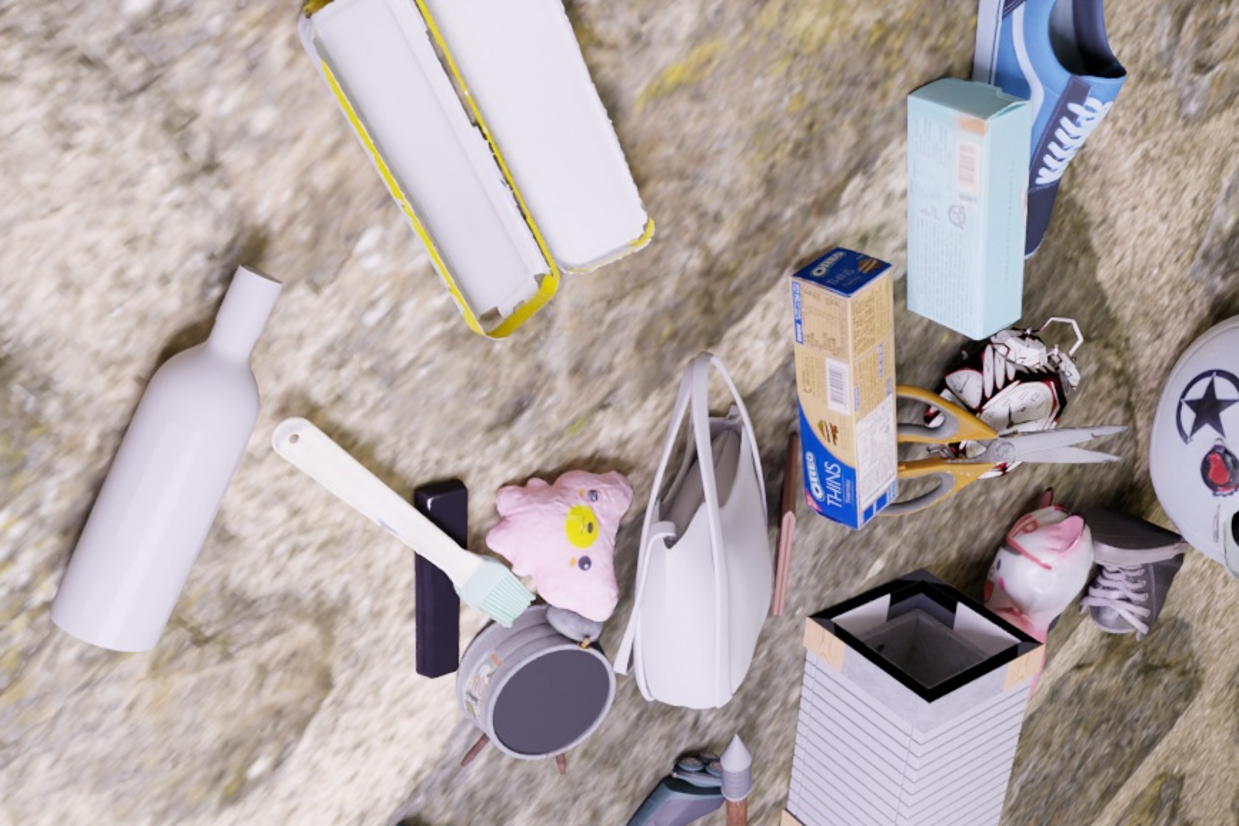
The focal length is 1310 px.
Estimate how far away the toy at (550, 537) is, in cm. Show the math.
Edges: (583, 470), (584, 618)
Physical size ~ 9.4 cm
Size in pixels = sqrt((584 - 583)**2 + (618 - 470)**2) = 148 px
Distance from the camera = focal length * physical size / size in pixels = 1310 * 9.4 / 148 = 83.2 cm
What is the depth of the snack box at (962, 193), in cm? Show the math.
Edges: (971, 81), (968, 338)
Physical size ~ 18.5 cm
Size in pixels = sqrt((971 - 968)**2 + (338 - 81)**2) = 257 px
Distance from the camera = focal length * physical size / size in pixels = 1310 * 18.5 / 257 = 94.3 cm
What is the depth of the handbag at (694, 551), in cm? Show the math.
Edges: (718, 358), (649, 700)
Physical size ~ 23.1 cm
Size in pixels = sqrt((718 - 649)**2 + (700 - 358)**2) = 349 px
Distance from the camera = focal length * physical size / size in pixels = 1310 * 23.1 / 349 = 86.7 cm
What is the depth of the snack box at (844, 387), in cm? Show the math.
Edges: (842, 247), (851, 528)
Physical size ~ 20.5 cm
Size in pixels = sqrt((851 - 842)**2 + (528 - 247)**2) = 281 px
Distance from the camera = focal length * physical size / size in pixels = 1310 * 20.5 / 281 = 95.6 cm
